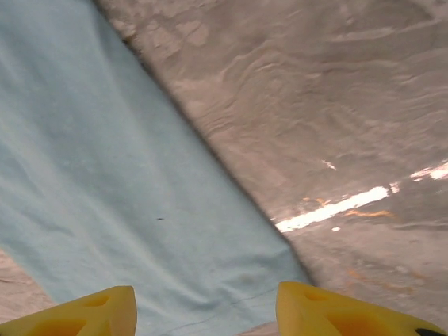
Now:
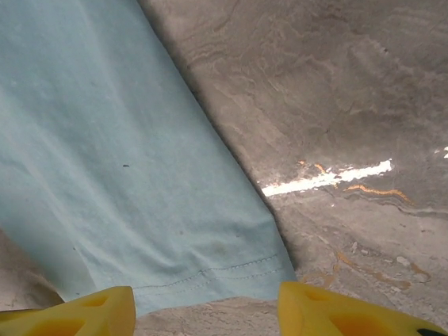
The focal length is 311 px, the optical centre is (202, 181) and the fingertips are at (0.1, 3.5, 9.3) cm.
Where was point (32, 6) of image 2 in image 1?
[81, 104]
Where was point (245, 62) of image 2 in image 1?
[251, 128]
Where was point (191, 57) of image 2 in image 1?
[208, 128]
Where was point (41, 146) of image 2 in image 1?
[86, 211]
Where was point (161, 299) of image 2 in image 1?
out of view
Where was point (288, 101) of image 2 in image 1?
[287, 153]
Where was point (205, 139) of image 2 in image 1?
[226, 189]
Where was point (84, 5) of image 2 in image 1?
[123, 100]
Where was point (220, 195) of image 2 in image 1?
[243, 233]
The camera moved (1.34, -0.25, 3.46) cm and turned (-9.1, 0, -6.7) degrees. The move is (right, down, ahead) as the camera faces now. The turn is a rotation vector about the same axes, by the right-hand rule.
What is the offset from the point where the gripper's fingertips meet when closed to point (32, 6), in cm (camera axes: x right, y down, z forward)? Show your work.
In image 1: (81, 104)
Lens distortion: small
Corrected for the turn = (81, 104) rotated by (9.1, 0, 6.7) degrees = (87, 34)
Shift in x = 87 - 32 = 55 px
Pixels from centre = 87 - 202 = -115 px
Depth = (focal length · move right - pixels from centre · move ahead) / shift = (311 · 1.34 - (-115) · 3.46) / 55 = (416.74 - (-397.9)) / 55 = 814.64 / 55 = 14.8 cm
Right of the camera = (x - centre x) · depth / focal length = (32 - 202) · 14.8 / 311 = -8.1 cm
Down from the camera = (y - centre y) · depth / focal length = (6 - 181) · 14.8 / 311 = -8.3 cm
Offset = (right, down, depth) - fingertips = (-8.1, -8.3, 14.8) - (0.1, 3.5, 9.3) = (-8.2, -11.8, 5.5) cm
Between the fingers? no
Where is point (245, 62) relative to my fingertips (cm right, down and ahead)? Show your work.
In image 1: (251, 128)
Lens distortion: small
Corrected for the turn = (251, 128) rotated by (9.1, 0, 6.7) degrees = (262, 82)
Shift in y = 82 - 62 = 20 px
Pixels from centre = 82 - 181 = -99 px
Depth = (focal length · move down - pixels from centre · move ahead) / shift = (311 · (-0.25) - (-99) · 3.46) / 20 = (-77.75 - (-342.54)) / 20 = 264.79 / 20 = 13.2 cm
Right of the camera = (x - centre x) · depth / focal length = (245 - 202) · 13.2 / 311 = 1.8 cm
Down from the camera = (y - centre y) · depth / focal length = (62 - 181) · 13.2 / 311 = -5.1 cm
Offset = (right, down, depth) - fingertips = (1.8, -5.1, 13.2) - (0.1, 3.5, 9.3) = (1.7, -8.6, 3.9) cm
Between the fingers? no
